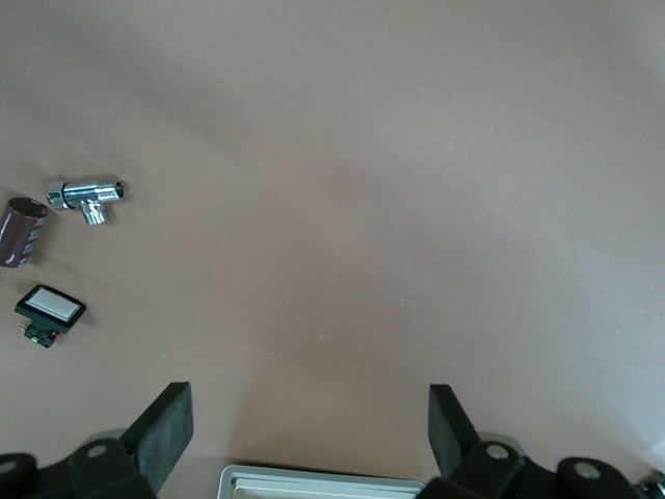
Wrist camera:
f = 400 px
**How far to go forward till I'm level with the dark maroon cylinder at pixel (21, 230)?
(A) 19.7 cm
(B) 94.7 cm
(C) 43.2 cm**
(A) 19.7 cm

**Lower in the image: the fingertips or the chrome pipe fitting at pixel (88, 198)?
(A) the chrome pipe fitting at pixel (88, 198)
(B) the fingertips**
(B) the fingertips

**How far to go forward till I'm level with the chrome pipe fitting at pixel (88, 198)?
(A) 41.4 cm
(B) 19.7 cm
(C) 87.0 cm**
(B) 19.7 cm

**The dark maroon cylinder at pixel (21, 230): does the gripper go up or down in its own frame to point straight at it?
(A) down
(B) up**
(B) up

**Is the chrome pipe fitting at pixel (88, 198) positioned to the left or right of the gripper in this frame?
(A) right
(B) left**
(B) left

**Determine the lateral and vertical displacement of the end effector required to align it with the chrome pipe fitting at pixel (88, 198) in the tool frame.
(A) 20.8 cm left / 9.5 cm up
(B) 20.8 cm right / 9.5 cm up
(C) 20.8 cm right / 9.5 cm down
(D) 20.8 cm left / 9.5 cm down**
(A) 20.8 cm left / 9.5 cm up

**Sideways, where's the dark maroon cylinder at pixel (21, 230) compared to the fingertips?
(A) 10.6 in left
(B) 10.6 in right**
(A) 10.6 in left

